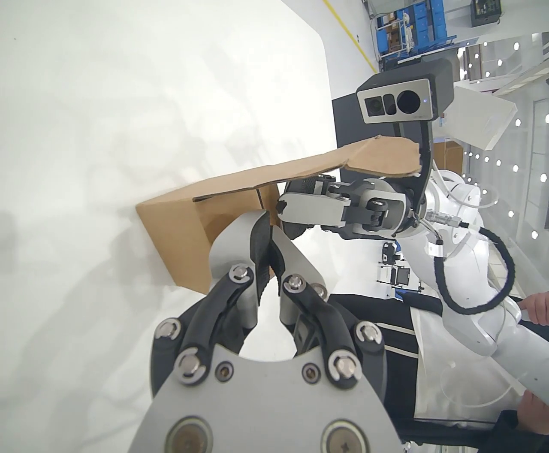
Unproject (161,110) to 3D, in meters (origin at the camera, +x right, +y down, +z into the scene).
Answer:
(-0.092, -0.104, 0.174)

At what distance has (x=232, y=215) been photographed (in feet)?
0.439

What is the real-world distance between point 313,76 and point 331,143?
0.150 metres

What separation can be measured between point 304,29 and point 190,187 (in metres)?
0.434

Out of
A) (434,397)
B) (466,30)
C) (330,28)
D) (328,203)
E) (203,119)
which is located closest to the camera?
(328,203)

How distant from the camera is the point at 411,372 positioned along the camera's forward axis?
0.490m

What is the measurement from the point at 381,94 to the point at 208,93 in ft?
0.546

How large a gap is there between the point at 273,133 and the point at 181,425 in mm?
324

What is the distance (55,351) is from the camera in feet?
0.387

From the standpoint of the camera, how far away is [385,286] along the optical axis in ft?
17.340

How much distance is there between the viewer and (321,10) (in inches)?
84.70

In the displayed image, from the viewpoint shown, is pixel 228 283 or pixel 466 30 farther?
pixel 466 30

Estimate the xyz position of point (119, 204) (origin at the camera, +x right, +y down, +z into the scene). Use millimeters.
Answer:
(-112, -19, 151)

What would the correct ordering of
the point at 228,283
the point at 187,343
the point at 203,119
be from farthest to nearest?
the point at 203,119 → the point at 228,283 → the point at 187,343

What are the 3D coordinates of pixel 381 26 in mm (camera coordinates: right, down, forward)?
(2953, -5286, 4878)

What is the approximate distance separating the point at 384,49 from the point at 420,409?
24.445ft

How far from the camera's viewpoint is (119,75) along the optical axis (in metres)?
0.146

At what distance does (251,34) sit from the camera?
0.261 meters

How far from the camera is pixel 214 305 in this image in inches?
2.99

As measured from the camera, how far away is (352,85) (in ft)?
10.472

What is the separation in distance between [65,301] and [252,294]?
13.1cm

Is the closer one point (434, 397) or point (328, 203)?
point (328, 203)

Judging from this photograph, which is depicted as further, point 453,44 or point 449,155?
point 453,44
